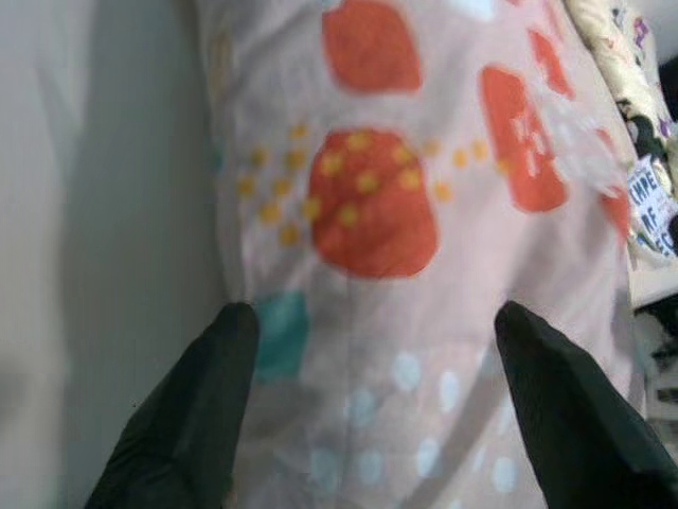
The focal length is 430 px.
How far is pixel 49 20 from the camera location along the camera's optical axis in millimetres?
237

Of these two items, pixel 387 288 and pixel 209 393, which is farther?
pixel 387 288

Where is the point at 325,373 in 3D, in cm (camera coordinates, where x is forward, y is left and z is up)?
(14.8, 0.5, -4.2)

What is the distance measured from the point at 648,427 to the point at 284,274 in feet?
0.386

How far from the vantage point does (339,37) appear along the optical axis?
18.2 centimetres

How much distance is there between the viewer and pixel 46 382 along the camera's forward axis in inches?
7.88

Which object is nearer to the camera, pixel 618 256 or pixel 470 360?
pixel 470 360

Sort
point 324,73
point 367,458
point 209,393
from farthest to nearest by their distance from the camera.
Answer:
point 324,73 > point 367,458 > point 209,393

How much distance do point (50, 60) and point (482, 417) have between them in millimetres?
278

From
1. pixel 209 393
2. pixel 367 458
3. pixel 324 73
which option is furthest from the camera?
pixel 324 73

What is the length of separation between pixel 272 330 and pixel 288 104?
0.297 ft

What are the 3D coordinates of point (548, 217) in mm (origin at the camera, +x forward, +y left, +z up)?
(198, -96, 16)

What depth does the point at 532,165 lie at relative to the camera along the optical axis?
201mm

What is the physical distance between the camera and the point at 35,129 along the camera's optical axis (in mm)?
221

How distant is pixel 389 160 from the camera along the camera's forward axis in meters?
0.167

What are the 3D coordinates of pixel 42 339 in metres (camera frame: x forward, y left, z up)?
(0.203, 0.141, -0.041)

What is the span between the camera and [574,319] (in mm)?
188

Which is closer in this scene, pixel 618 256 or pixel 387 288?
pixel 387 288

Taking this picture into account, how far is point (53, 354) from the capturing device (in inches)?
8.04

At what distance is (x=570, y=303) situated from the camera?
18.9 cm

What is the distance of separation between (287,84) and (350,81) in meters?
0.026

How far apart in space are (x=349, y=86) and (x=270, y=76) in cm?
3.3

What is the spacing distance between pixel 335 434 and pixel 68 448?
0.140m
